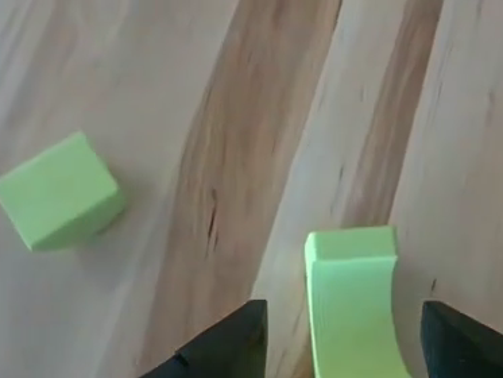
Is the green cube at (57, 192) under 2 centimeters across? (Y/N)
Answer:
N
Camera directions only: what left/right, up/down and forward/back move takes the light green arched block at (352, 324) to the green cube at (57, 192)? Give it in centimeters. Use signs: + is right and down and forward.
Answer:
(-10.3, -4.5, +0.7)
